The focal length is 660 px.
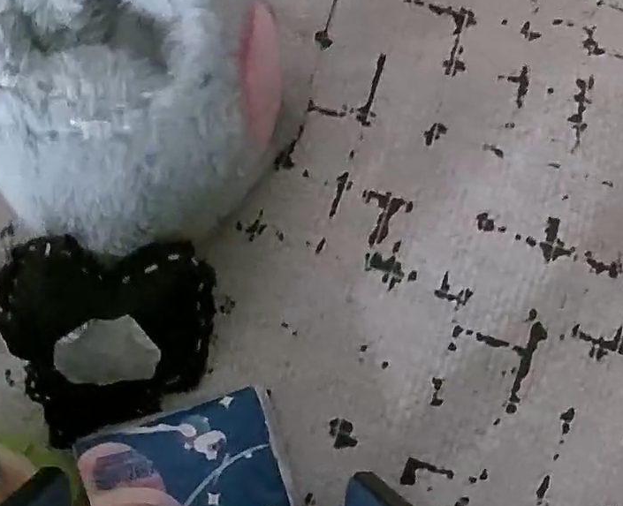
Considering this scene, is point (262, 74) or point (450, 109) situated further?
point (450, 109)

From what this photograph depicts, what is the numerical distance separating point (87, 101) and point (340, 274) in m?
0.079

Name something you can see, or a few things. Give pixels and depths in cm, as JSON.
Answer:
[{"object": "slipper", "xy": [116, 94], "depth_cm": 13.5}]

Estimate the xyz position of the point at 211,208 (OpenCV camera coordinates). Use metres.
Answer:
(-0.023, -0.010, 0.149)

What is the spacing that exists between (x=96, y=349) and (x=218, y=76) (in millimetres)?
69

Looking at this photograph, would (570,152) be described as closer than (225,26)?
No

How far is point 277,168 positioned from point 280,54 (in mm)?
38

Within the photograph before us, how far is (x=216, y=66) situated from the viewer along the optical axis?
0.136 meters

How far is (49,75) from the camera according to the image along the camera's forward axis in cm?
13.6

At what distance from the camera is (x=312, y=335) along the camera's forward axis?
17.3 centimetres

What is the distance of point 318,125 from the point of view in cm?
19.0

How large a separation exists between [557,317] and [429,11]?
0.324 feet

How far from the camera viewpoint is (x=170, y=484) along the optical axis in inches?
4.97

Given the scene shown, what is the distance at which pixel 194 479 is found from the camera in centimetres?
12.7

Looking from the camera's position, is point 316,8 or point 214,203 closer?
point 214,203

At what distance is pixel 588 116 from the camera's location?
0.177 m

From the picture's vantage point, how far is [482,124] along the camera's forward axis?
0.594 feet

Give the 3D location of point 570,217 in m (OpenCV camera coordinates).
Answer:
(0.071, -0.011, 0.170)
